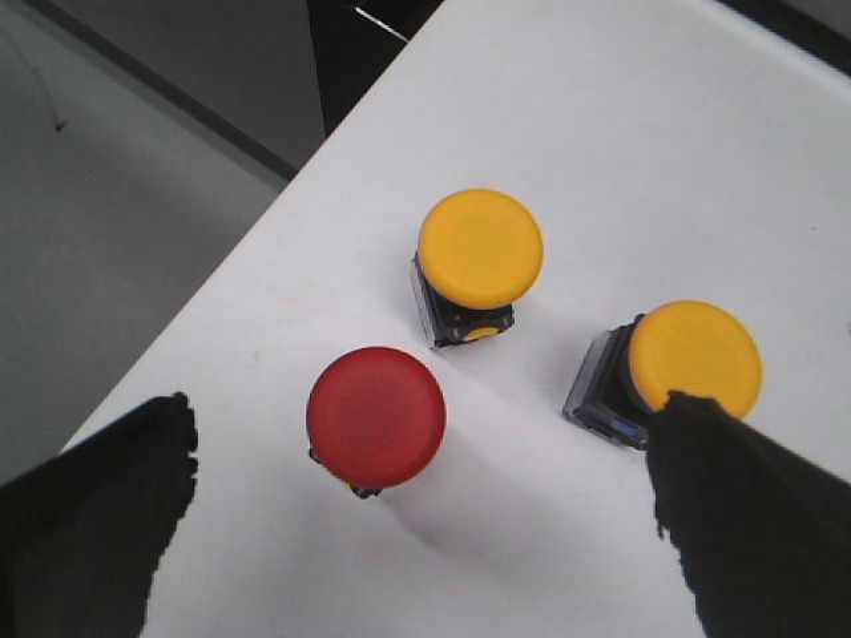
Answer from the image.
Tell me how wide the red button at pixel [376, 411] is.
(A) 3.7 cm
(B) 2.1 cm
A
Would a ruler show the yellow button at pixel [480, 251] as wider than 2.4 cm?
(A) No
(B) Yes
B
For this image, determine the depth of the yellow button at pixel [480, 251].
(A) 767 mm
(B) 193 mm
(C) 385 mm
B
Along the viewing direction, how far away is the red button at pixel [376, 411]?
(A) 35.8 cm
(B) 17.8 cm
B
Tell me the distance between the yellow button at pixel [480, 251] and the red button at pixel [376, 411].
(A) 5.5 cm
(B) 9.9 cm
A
